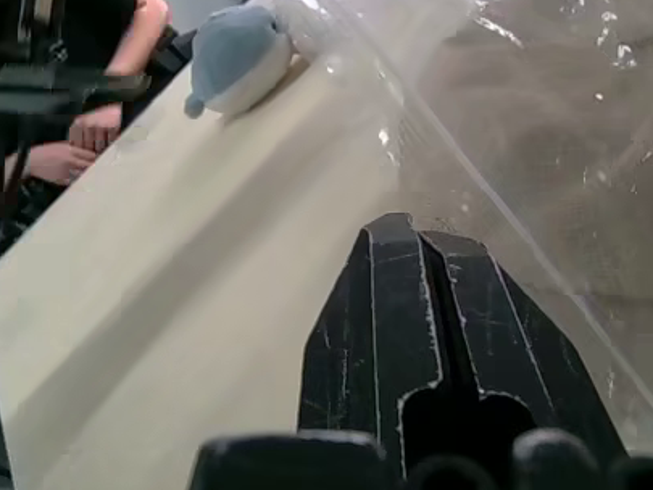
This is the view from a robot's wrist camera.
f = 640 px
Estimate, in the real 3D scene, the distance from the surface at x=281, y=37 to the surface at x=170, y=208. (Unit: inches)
About 6.1 in.

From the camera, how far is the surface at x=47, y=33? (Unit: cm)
About 25.4 cm.

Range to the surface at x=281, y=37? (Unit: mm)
About 474 mm.

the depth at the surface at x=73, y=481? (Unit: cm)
About 29.2 cm.

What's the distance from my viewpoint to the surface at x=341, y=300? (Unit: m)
About 0.077 m.

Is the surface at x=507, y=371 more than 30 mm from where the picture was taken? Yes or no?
Yes.

